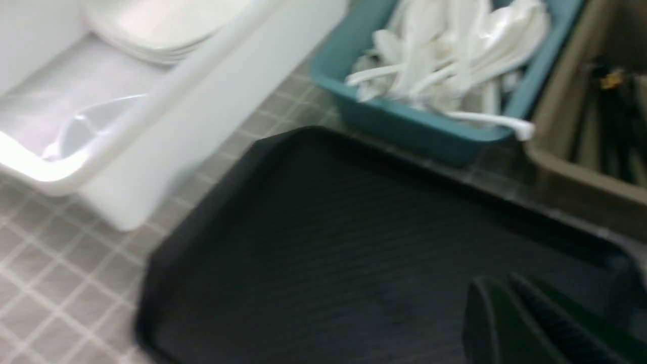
<question>How far from the camera would you say the spot at [60, 256] is? In mm, please. Roughly is fine. Spell it out.</question>
<answer>Four hundred ninety millimetres</answer>
<question>In three-dimensional space, how far apart are the spot at [368, 93] and the spot at [180, 211]? In mm, please. Roughly is fine. Spell it out.</question>
<answer>Two hundred forty-six millimetres</answer>
<question>distance from camera to the spot at [368, 93]? In mm, please. Roughly is fine. Spell it out.</question>
<answer>Four hundred sixty millimetres</answer>
<question>How far is the spot at [15, 323] from where the picture was taken? In mm, please. Roughly is fine. Spell it out.</question>
<answer>Four hundred forty-eight millimetres</answer>
